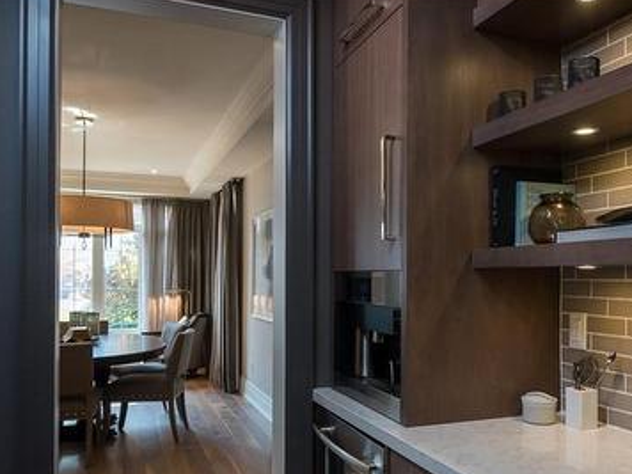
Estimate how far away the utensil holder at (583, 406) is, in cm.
164.5
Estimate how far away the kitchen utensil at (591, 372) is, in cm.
172.8
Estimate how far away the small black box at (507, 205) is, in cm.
177.6
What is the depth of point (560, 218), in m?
1.675
